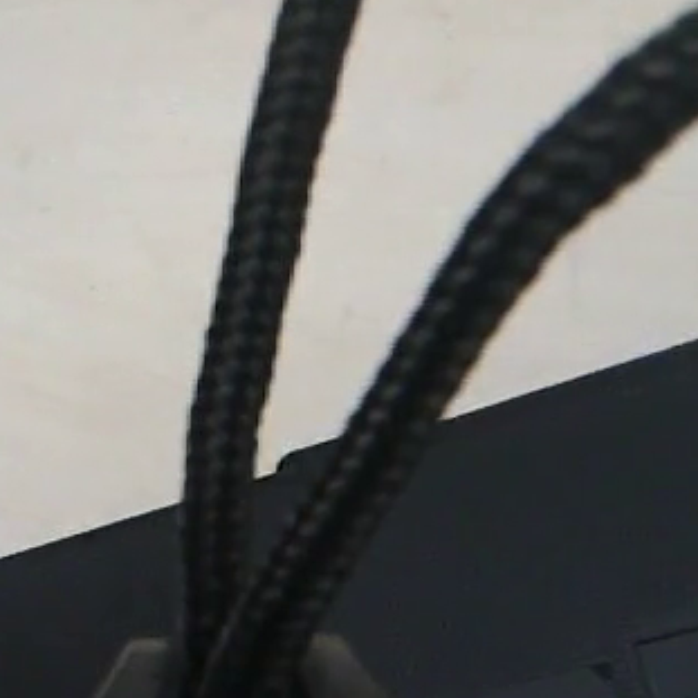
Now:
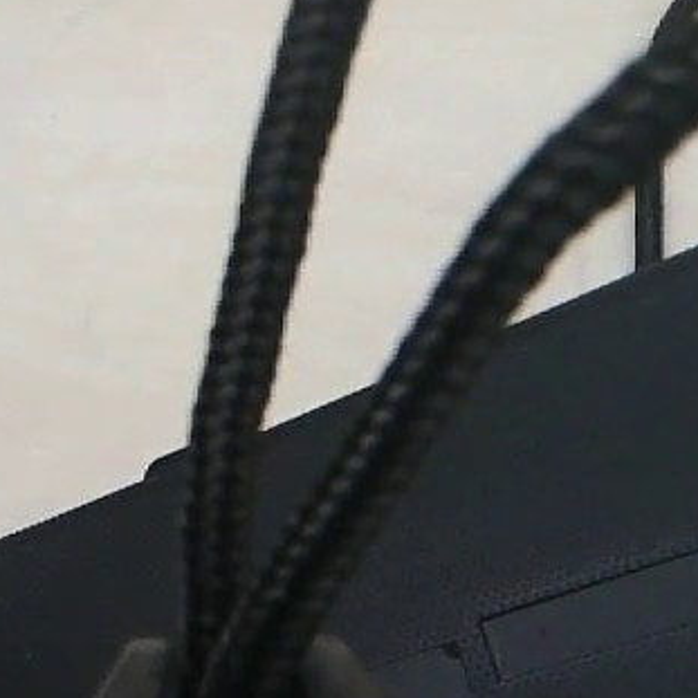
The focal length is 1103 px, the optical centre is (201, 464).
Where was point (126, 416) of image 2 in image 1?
hidden
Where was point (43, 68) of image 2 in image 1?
[159, 63]
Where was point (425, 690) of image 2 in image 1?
out of view
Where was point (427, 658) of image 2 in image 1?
[574, 678]
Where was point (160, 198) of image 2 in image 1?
hidden
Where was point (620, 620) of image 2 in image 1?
out of view
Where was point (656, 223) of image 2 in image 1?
out of view
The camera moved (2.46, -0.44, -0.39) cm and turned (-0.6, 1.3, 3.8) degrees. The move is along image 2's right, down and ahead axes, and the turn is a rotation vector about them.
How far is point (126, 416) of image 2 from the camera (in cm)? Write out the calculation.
In image 1: hidden, so can't triangulate
Estimated depth ≈ 34.8 cm
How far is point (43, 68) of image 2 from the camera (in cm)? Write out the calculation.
In image 1: (159, 63)
Lens distortion: small
Corrected for the turn = (159, 63) rotated by (0.6, -1.3, -3.8) degrees = (107, 54)
Disparity in x = 107 − 43 = 64 px
Pixels from centre = 107 − 201 = -94 px
Depth = (focal length × move right − pixels from centre × move ahead) ÷ disparity = (1103 × 2.46 − (-94) × (-0.39)) ÷ 64 = (2713.38 − 36.66) ÷ 64 = 2676.72 ÷ 64 = 41.8 cm
